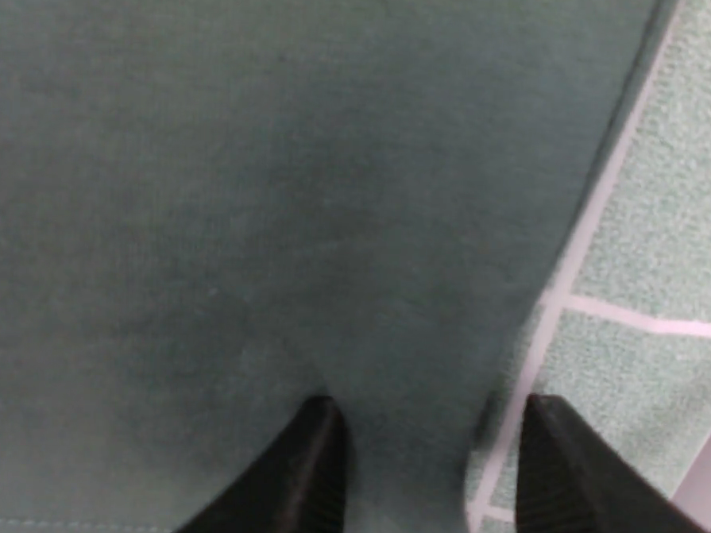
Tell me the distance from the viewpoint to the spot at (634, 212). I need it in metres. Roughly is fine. 0.10 metres, roughly.
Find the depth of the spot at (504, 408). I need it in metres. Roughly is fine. Roughly 0.12 metres.
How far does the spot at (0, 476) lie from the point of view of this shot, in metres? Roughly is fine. Its depth is about 0.12 metres.
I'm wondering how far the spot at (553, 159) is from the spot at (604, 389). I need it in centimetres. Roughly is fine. ~4 centimetres
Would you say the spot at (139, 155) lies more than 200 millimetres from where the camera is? Nope.
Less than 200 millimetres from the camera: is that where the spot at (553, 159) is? Yep.
